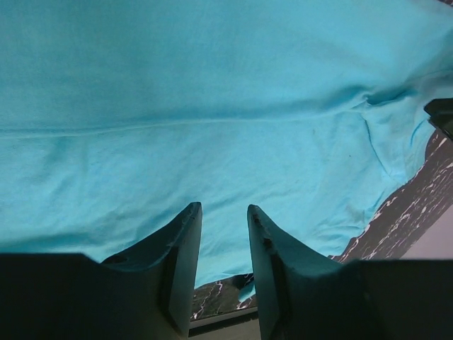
what's the forward distance to the cloth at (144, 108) from the fingertips along the gripper's pointing direction
[millimeters] about 49mm
Find the left/right offset of the cloth relative to the tips of the gripper. [millimeters] left 47mm
